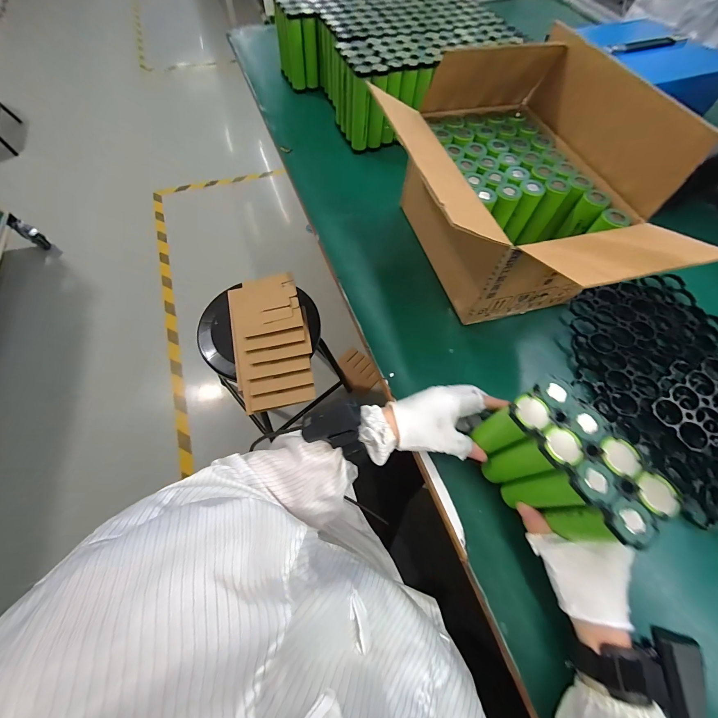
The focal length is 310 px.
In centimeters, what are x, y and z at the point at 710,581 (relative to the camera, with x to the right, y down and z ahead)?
(40.2, 25.4, 35.2)

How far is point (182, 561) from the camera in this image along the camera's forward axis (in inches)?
6.90

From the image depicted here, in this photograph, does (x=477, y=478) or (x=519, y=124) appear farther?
(x=519, y=124)

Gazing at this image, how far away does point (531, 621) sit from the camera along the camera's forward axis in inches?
12.21

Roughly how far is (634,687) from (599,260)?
0.373 metres

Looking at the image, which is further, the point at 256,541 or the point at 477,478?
the point at 477,478

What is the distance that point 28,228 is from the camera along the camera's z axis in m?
1.592

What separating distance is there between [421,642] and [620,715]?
15.6 cm

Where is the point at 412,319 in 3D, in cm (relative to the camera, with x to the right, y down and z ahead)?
(9.4, -6.8, 53.5)

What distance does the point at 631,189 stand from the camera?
15.02 inches

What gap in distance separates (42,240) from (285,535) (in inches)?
92.37

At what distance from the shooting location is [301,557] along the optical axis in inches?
9.40

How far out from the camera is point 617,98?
37.8 centimetres

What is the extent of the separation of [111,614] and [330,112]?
3.151 ft

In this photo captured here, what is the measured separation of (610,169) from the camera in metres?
0.402

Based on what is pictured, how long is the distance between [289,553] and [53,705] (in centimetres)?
12.9

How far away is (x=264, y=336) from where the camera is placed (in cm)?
74.7

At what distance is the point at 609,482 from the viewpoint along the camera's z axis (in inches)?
9.82

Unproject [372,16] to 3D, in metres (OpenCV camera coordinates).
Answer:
(0.030, -0.761, 0.683)

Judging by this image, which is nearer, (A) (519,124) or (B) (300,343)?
(A) (519,124)

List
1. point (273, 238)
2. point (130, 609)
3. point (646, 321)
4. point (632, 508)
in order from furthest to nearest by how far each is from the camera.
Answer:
point (273, 238) → point (646, 321) → point (632, 508) → point (130, 609)

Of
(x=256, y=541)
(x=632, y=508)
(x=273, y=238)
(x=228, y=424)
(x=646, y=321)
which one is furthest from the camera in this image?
(x=273, y=238)

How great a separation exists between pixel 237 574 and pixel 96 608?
64 mm
